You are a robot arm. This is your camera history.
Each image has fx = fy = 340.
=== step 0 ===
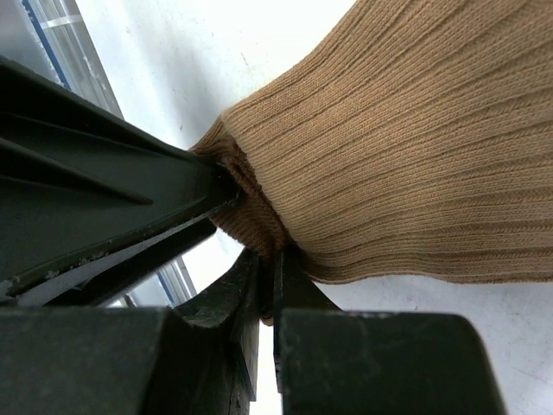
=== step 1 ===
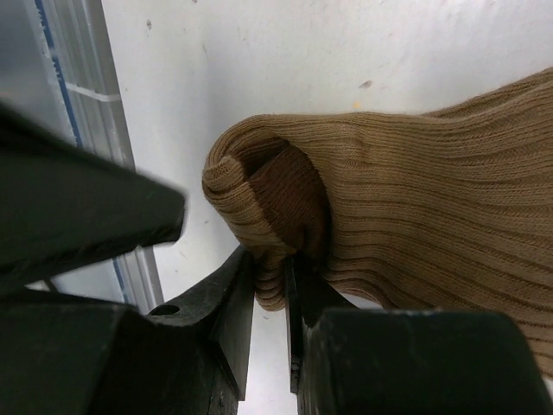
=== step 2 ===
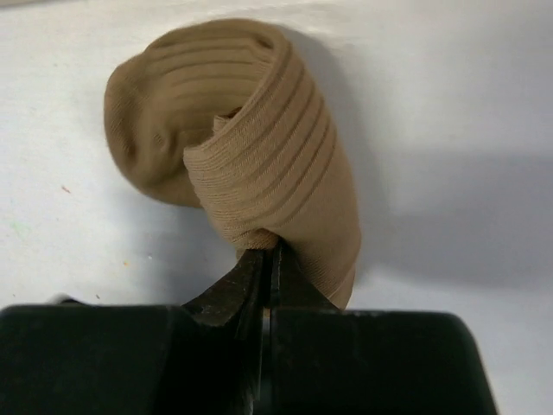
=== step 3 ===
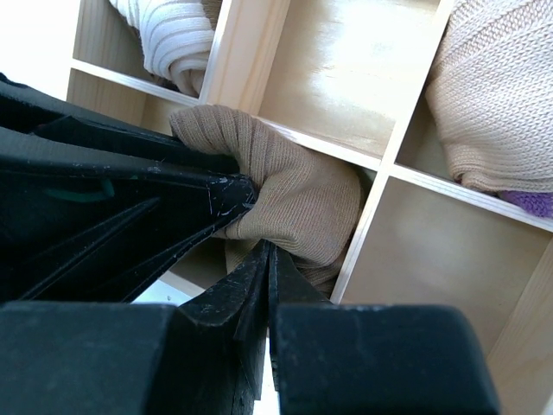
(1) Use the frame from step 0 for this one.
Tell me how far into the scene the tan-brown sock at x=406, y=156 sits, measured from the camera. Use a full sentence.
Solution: The image puts the tan-brown sock at x=406, y=156 at a depth of 8.6 centimetres.
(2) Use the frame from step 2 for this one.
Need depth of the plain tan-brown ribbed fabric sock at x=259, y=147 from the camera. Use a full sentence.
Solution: The estimated depth of the plain tan-brown ribbed fabric sock at x=259, y=147 from the camera is 10.7 centimetres.
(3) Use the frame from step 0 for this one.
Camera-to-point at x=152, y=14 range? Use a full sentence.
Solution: The camera is separated from the point at x=152, y=14 by 14.0 centimetres.
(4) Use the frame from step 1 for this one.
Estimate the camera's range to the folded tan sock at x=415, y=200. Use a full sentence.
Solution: The estimated depth of the folded tan sock at x=415, y=200 from the camera is 9.9 centimetres.
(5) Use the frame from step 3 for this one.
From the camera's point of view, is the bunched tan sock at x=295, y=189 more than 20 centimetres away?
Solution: Nope.
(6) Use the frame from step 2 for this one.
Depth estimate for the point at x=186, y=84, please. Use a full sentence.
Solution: From the lens, the point at x=186, y=84 is about 12.7 centimetres away.
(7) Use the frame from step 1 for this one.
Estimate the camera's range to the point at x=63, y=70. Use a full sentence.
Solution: The z-distance from the camera to the point at x=63, y=70 is 24.3 centimetres.
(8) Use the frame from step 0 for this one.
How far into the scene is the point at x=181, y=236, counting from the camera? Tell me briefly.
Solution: The depth of the point at x=181, y=236 is 13.3 centimetres.
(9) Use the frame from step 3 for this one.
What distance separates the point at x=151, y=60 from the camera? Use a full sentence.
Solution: Seen from the camera, the point at x=151, y=60 lies at a depth of 14.4 centimetres.
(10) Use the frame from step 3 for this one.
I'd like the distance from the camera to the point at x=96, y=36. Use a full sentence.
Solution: The estimated depth of the point at x=96, y=36 from the camera is 16.3 centimetres.
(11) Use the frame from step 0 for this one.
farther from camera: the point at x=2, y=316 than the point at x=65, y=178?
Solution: Nope.
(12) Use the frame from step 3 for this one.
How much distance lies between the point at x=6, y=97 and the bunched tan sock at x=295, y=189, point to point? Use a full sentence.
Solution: The estimated distance from the bunched tan sock at x=295, y=189 to the point at x=6, y=97 is 9.1 centimetres.
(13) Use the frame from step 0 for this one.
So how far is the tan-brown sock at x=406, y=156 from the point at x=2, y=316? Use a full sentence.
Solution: The 3D distance between the tan-brown sock at x=406, y=156 and the point at x=2, y=316 comes to 8.2 centimetres.
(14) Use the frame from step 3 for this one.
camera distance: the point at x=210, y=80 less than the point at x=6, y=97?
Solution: Nope.
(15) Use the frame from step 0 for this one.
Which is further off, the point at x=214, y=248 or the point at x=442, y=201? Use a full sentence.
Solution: Of the point at x=214, y=248 and the point at x=442, y=201, the one sitting further away is the point at x=214, y=248.
